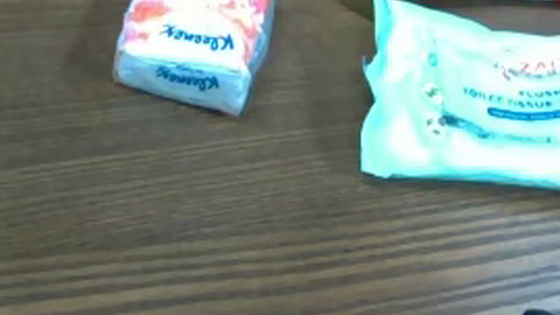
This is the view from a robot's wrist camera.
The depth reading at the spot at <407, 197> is 11.3 inches.
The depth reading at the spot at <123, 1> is 11.6 inches.
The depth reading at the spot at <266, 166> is 10.7 inches.
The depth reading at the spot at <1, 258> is 8.5 inches.
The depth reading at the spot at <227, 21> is 10.4 inches.
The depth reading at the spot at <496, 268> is 11.1 inches.
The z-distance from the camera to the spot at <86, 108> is 10.2 inches.
